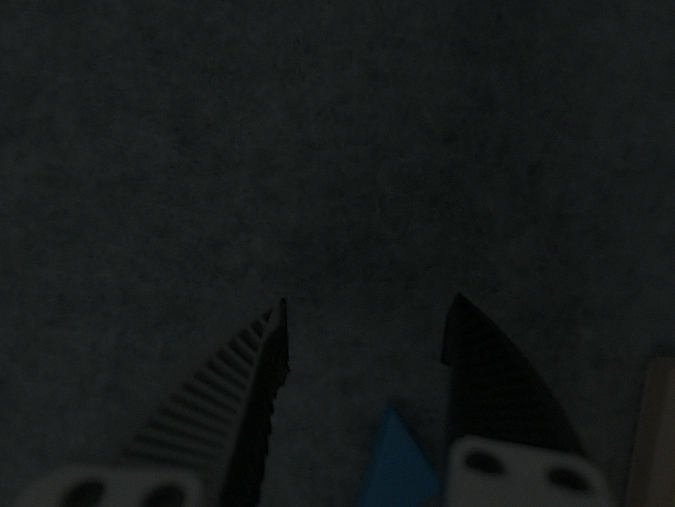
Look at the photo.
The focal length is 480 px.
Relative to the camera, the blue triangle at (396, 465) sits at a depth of 15 centimeters.
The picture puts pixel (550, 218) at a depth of 15 centimeters.
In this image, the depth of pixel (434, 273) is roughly 15 centimeters.
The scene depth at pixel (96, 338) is 14 centimeters.
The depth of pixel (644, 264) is 15 centimeters.
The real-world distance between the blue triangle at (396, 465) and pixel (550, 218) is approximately 9 centimeters.
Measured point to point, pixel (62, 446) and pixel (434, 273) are 12 centimeters apart.
